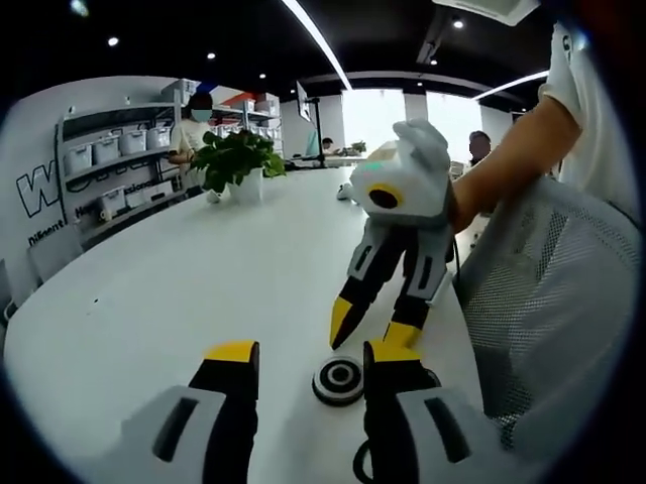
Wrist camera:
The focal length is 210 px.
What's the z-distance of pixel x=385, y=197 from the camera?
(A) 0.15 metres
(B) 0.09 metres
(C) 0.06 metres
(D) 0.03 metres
(A)
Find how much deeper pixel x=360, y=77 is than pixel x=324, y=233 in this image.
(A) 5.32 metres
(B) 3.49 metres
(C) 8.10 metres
(B)
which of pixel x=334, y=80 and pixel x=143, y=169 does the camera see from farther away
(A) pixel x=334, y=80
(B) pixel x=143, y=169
(A)
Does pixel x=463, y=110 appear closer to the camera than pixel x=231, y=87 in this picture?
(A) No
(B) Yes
(A)
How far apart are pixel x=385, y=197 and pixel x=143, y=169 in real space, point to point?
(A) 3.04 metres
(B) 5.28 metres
(A)
